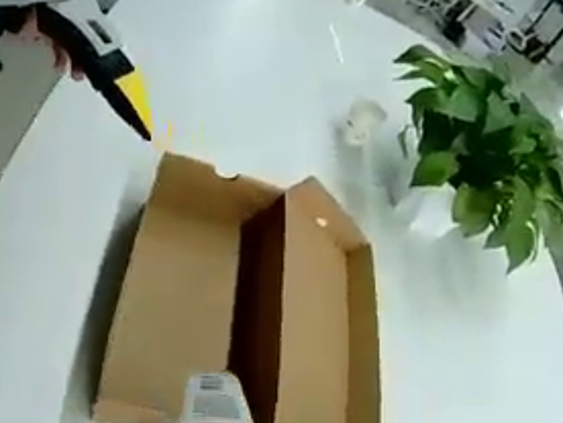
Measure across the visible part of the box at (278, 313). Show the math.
True span ≈ 31.2 cm
Opposite edges: (122, 286), (376, 330)
Span in the image = √((376 - 122)² + (330 - 286)²) = 258 px
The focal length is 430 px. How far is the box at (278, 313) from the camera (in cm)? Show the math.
Distance = focal length × true span / span in the image = 430 × 31.2 / 258 = 52.0 cm
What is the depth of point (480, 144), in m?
0.520
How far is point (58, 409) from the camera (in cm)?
38.3
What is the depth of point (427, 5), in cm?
440.2
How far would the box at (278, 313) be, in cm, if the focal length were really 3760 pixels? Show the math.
Distance = focal length × true span / span in the image = 3760 × 31.2 / 258 = 454.7 cm
